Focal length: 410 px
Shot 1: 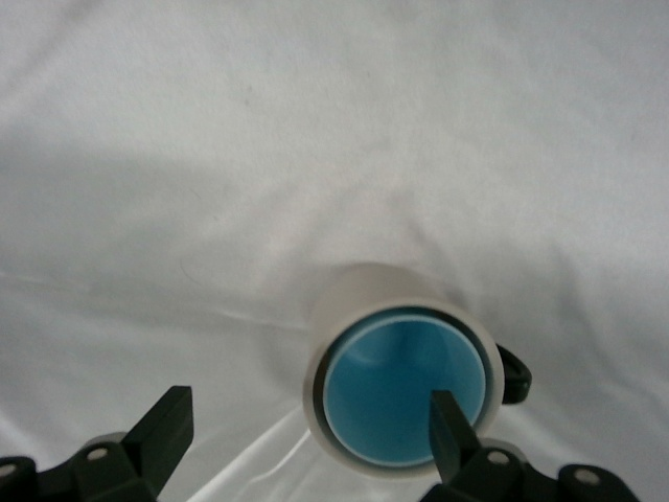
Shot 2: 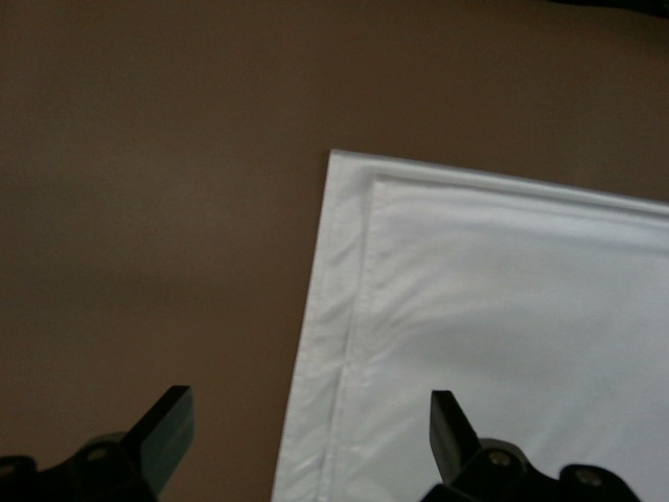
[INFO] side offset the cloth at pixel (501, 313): 0.157 m to the right
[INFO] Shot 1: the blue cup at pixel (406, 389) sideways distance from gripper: 0.050 m to the right
